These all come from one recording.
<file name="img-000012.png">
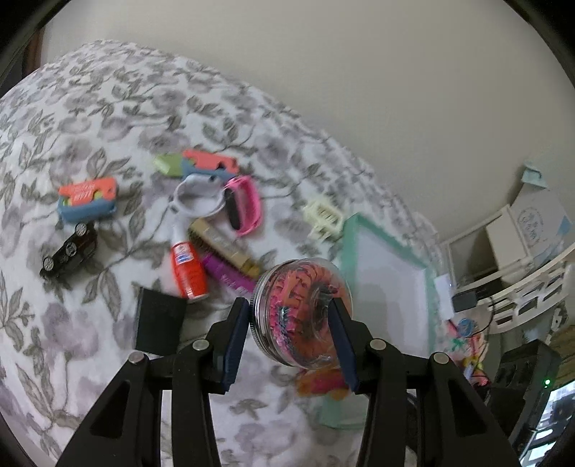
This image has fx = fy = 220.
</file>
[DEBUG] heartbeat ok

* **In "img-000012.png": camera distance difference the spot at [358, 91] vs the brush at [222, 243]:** 17.2 cm
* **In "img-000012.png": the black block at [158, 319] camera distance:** 14.3 cm
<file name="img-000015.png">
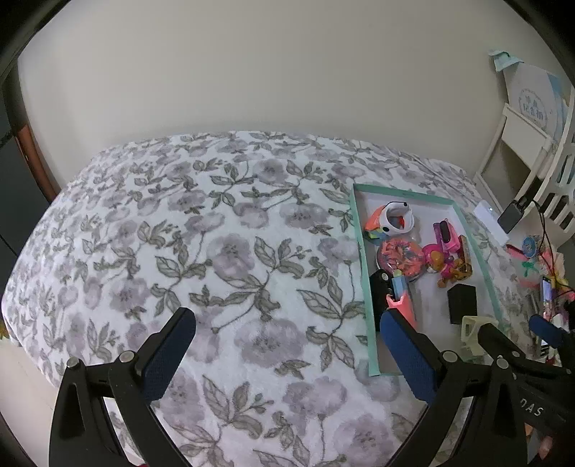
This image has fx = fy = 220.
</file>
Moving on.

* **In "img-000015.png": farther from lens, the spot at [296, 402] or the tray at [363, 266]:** The tray at [363, 266]
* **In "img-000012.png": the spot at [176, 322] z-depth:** 15.0 cm
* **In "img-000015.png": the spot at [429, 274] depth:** 28.0 cm
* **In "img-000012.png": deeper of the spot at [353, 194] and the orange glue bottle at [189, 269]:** The spot at [353, 194]
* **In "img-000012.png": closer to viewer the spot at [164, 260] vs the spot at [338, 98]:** The spot at [164, 260]
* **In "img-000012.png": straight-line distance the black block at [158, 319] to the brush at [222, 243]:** 9.4 cm
